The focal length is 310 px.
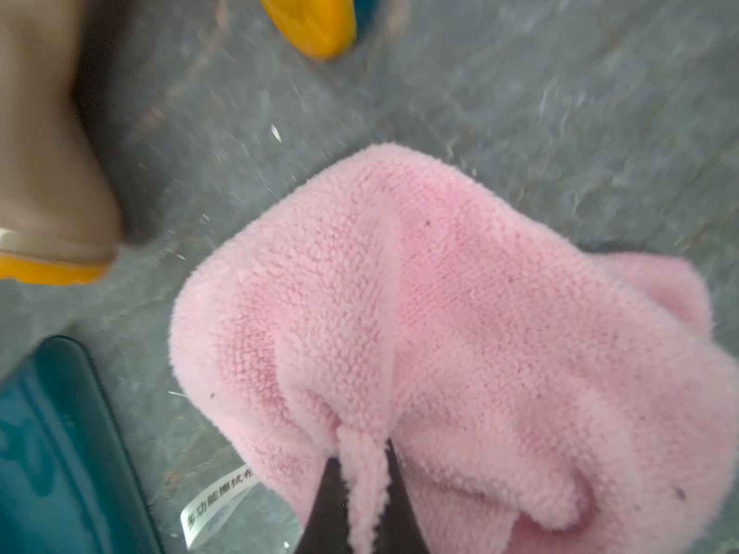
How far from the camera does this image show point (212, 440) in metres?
0.175

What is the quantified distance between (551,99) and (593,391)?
117mm

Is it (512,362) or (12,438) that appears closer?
(512,362)

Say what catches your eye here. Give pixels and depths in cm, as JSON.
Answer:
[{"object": "cloth", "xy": [454, 310], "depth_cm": 11.0}]

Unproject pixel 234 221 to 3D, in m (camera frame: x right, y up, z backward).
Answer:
(-0.079, 0.030, -0.179)

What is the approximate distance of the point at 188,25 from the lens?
197mm

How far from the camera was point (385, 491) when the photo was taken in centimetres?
6.8

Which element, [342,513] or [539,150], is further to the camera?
[539,150]

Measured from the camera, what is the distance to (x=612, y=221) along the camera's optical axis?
0.133 m

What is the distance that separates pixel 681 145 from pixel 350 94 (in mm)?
148

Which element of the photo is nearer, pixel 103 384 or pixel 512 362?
pixel 512 362

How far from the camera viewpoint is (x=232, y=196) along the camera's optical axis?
0.594 ft

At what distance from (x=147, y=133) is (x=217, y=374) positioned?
18.5 cm

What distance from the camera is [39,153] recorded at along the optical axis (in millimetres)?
142

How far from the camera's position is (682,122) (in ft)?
0.425

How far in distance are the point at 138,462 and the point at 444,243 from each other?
0.721 feet

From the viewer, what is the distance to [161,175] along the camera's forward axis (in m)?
0.196

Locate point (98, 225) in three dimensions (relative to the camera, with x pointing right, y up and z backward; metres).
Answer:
(-0.138, 0.025, -0.154)
